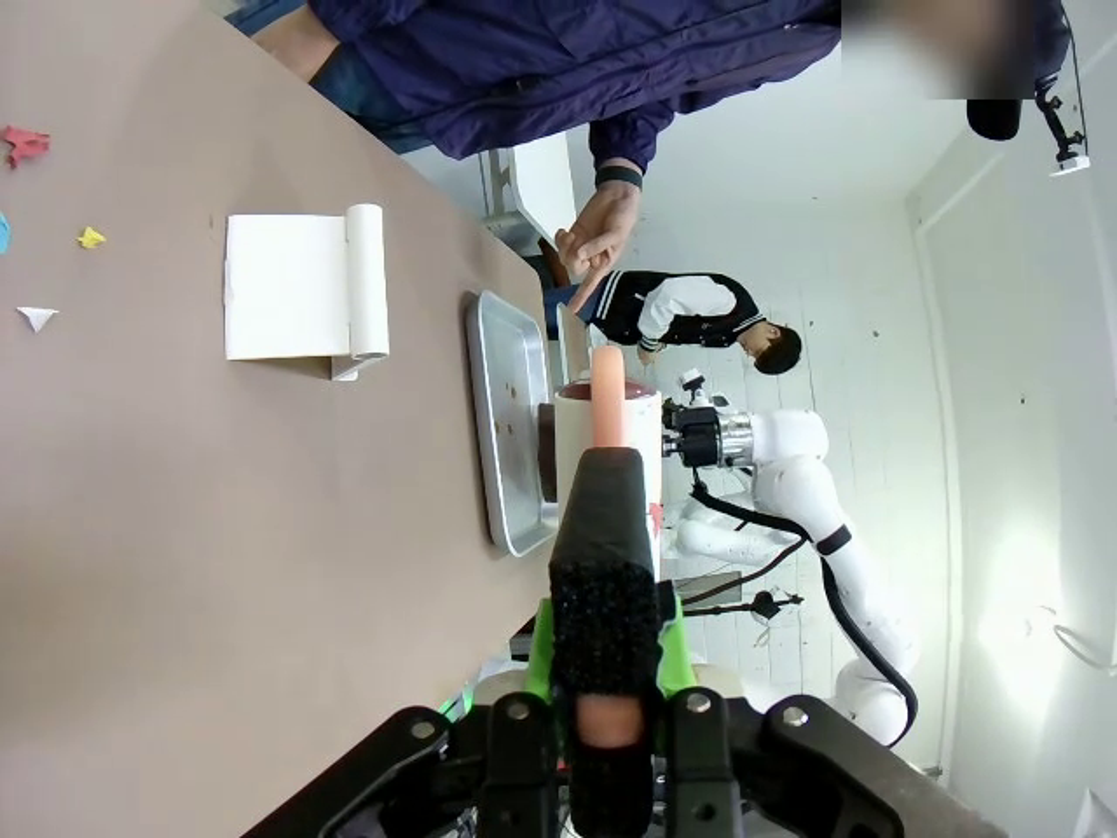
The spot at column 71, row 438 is 0 millimetres above the work surface.
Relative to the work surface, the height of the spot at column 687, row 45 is 333 millimetres.
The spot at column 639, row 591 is 281 millimetres above the work surface.
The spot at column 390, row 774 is 247 millimetres above the work surface.
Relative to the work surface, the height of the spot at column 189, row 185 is 0 millimetres.
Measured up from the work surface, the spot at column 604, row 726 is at 273 millimetres.
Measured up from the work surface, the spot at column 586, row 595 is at 272 millimetres.
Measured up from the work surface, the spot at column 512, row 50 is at 163 millimetres.
